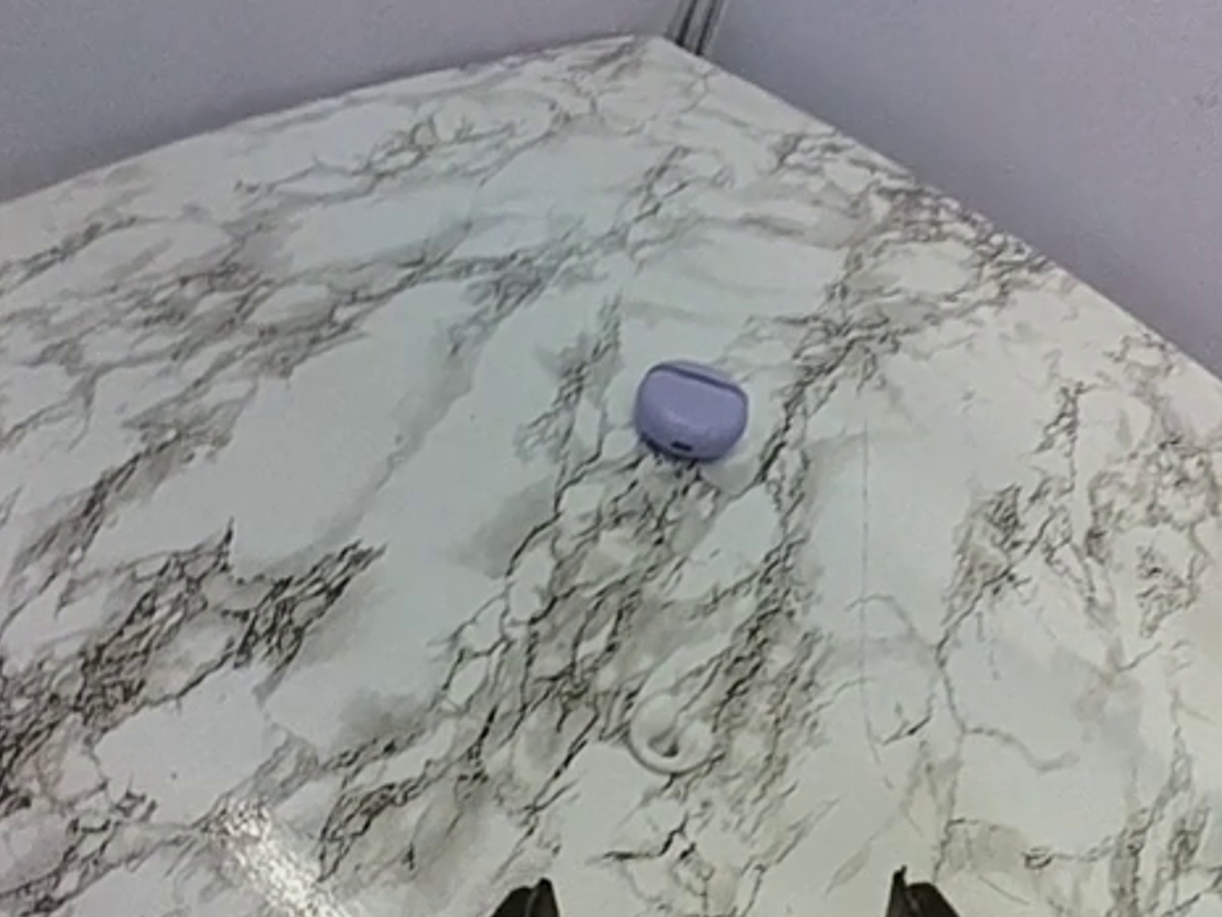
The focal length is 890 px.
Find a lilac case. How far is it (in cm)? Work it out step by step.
Location: (692, 405)
Endpoints: (634, 398), (744, 426)
Size in pixels = sqrt((744 - 634)**2 + (426 - 398)**2) = 114 px
Physical size ~ 4.8 cm
Depth = focal length * physical size / size in pixels = 890 * 4.8 / 114 = 37.5 cm
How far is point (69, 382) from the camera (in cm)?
30.1
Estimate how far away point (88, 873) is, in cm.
19.0
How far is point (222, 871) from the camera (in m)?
0.207
